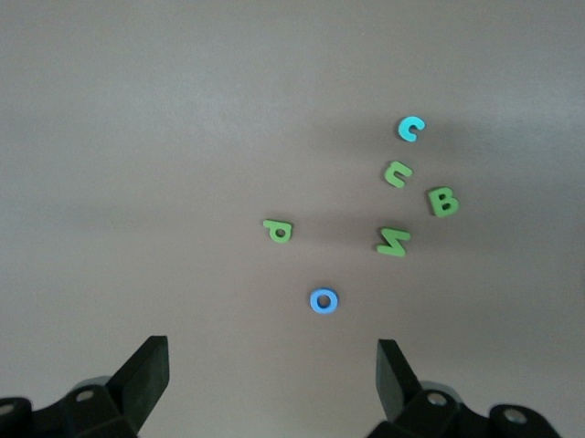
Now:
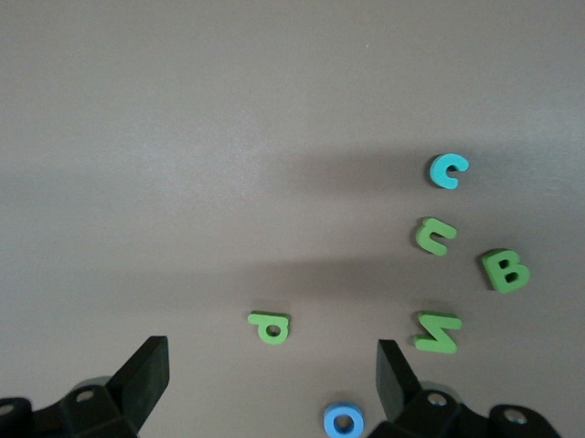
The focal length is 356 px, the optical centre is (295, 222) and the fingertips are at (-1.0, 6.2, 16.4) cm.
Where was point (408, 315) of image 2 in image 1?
[374, 229]
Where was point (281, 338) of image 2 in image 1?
[285, 239]
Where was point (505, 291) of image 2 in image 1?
[441, 216]
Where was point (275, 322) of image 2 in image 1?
[282, 227]
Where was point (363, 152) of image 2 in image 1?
[352, 112]
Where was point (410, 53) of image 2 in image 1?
[392, 41]
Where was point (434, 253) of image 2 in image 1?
[396, 186]
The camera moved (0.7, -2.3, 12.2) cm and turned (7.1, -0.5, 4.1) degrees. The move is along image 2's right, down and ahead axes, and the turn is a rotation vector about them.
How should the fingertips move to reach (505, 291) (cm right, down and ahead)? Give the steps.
Match in image 1: (441, 216)
Lens distortion: small
Without the rotation = (441, 216) rotated by (-7.1, 0.5, -4.1) degrees = (446, 250)
Disparity in x = 446 - 505 = -59 px
Pixels from centre = 446 - 295 = 151 px
Depth = (focal length · move right - pixels from centre · move ahead) / disparity = (356 · 0.7 - 151 · 12.2) / (-59) = (249.2 - 1842.2) / (-59) = -1593 / (-59) = 27.0 cm
Right of the camera ≈ 16.2 cm
Down from the camera ≈ 5.3 cm
From the fingertips = (right, down, depth) - fingertips = (16.2, 5.3, 27.0) - (-1.0, 6.2, 16.4) = (17.2, -0.9, 10.6) cm
If I closed now, would that point be between the fingertips? no
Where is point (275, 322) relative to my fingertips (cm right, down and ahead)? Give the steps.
Match in image 1: (282, 227)
Lens distortion: small
Without the rotation = (282, 227) rotated by (-7.1, 0.5, -4.1) degrees = (287, 272)
Disparity in y = 272 - 322 = -50 px
Pixels from centre = 272 - 222 = 50 px
Depth = (focal length · move down - pixels from centre · move ahead) / disparity = (356 · (-2.3) - 50 · 12.2) / (-50) = (-818.8 - 610) / (-50) = -1428.8 / (-50) = 28.6 cm
Right of the camera = (x - centre x) · depth / focal length = (275 - 295) · 28.6 / 356 = -1.6 cm
Down from the camera = (y - centre y) · depth / focal length = (322 - 222) · 28.6 / 356 = 8.0 cm
From the fingertips = (right, down, depth) - fingertips = (-1.6, 8.0, 28.6) - (-1.0, 6.2, 16.4) = (-0.6, 1.8, 12.2) cm
If I closed now, would that point be between the fingertips? no
